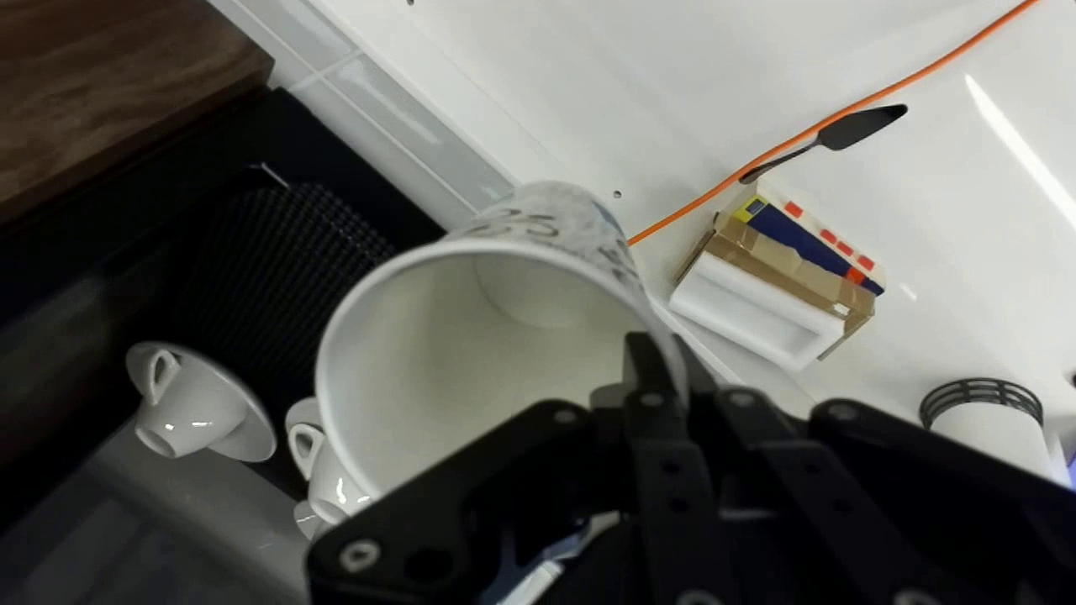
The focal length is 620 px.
(1) depth from camera for the cup at pixel (192,410)
Solution: 403 millimetres
(2) To grasp the cup at pixel (192,410), what opening width is needed?
Solution: 62 millimetres
